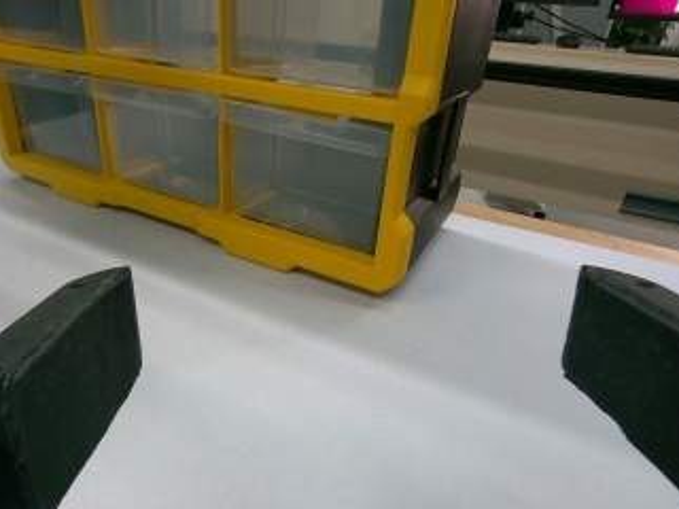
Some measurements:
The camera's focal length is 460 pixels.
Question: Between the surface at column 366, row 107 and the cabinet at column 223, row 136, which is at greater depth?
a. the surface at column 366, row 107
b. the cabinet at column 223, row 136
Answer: b

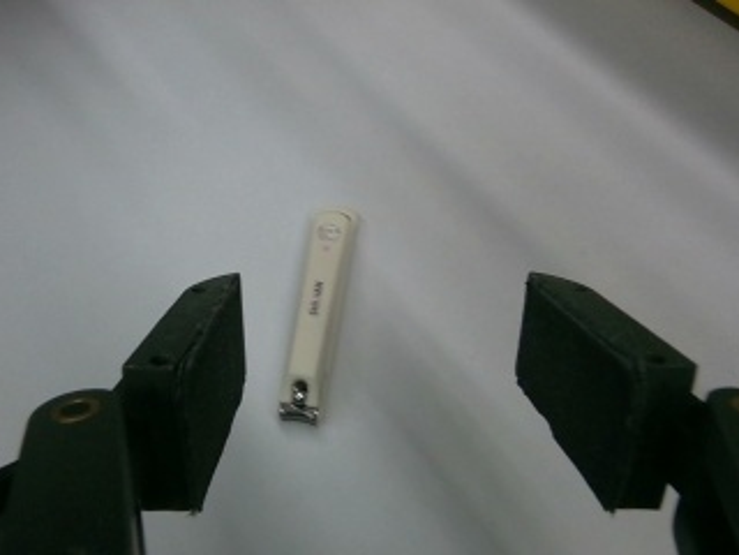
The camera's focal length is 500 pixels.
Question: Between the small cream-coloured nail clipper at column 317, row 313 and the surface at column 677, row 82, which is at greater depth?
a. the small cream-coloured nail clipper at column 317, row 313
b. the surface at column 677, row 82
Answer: b

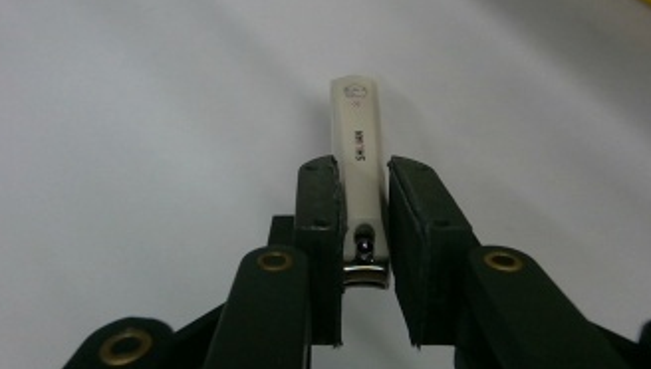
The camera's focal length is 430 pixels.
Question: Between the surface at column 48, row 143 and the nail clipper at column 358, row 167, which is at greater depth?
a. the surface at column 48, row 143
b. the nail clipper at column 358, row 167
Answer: a

